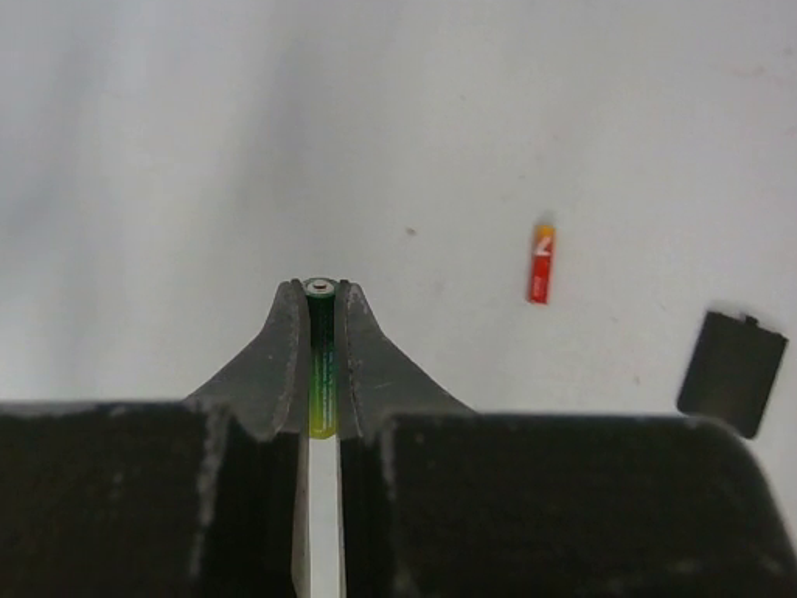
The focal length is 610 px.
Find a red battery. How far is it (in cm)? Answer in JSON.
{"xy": [542, 257], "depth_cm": 33.3}
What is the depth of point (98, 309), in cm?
38.5
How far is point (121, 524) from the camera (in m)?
0.031
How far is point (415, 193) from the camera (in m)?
0.361
